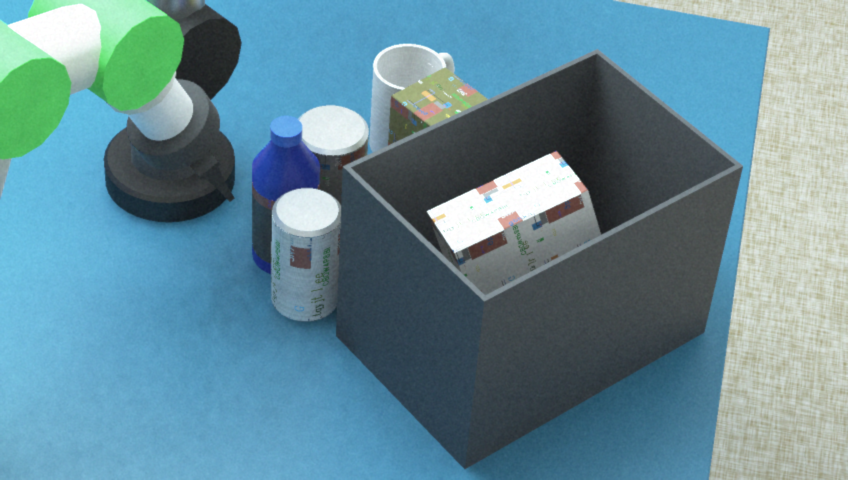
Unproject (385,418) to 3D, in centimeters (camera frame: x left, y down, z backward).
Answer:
(3.6, 16.5, -181.6)

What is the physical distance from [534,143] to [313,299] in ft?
0.855

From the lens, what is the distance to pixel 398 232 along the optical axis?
169.8cm

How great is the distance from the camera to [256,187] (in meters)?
1.875

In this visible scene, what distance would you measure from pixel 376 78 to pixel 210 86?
0.193 metres

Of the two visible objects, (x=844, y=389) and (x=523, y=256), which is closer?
(x=523, y=256)

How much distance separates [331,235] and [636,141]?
0.307 metres

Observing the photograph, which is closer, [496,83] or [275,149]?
[275,149]

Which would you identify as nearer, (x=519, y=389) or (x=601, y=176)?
(x=519, y=389)

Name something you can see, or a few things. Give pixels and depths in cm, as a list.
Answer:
- can (305,254): 182.8 cm

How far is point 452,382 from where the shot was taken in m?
1.729

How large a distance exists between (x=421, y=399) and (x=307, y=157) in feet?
0.850

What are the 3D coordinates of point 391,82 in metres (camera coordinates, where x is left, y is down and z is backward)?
(0.034, -0.166, -2.072)

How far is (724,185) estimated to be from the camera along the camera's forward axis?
1.765 metres

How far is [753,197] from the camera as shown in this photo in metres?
3.168

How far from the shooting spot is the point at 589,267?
1.700 m

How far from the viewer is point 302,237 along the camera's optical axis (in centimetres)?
181.3

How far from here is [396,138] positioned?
74.44 inches
